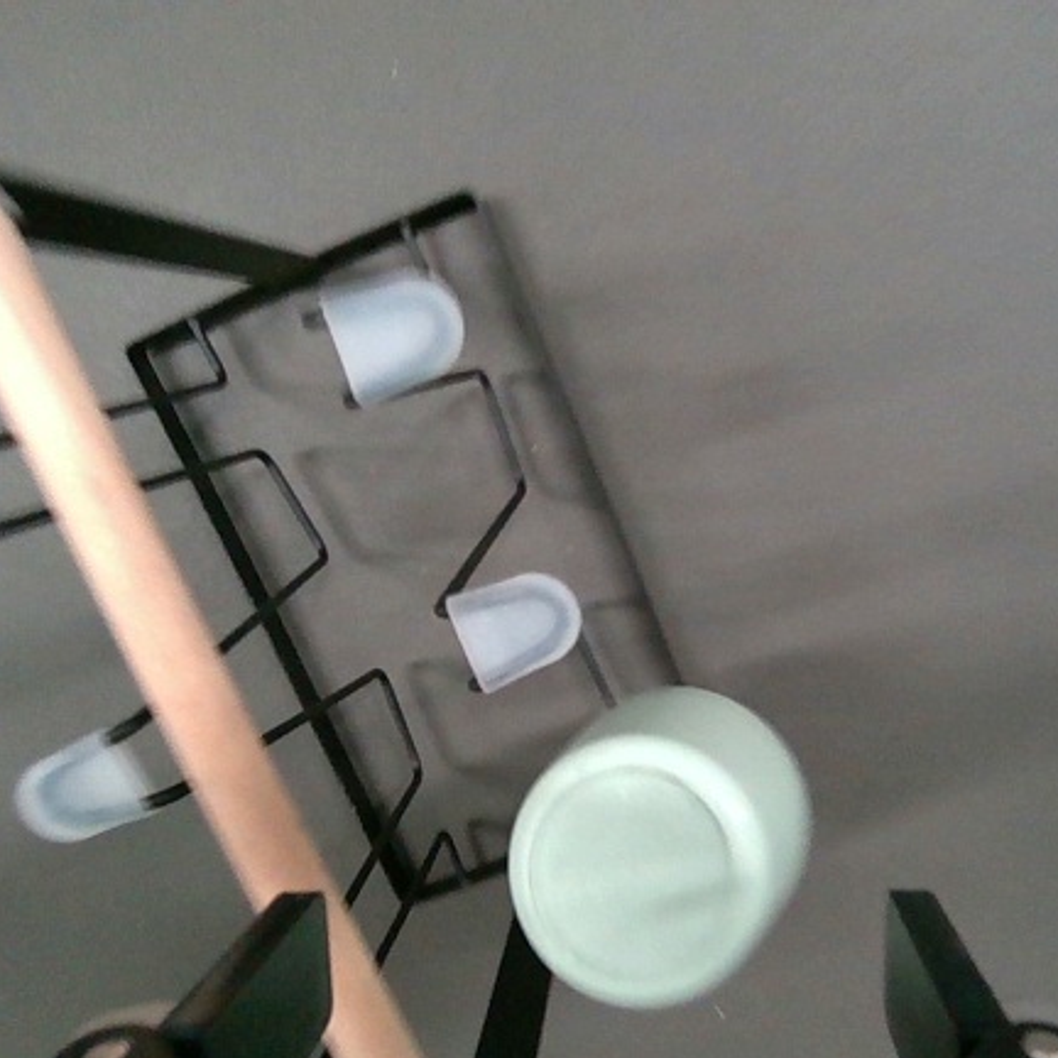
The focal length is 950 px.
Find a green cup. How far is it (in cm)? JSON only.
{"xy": [660, 846], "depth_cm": 19.6}
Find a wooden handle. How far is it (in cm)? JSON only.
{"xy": [155, 613], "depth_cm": 16.6}
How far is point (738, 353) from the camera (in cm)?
33.0
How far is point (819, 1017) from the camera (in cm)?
39.2
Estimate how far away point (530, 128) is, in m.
0.313
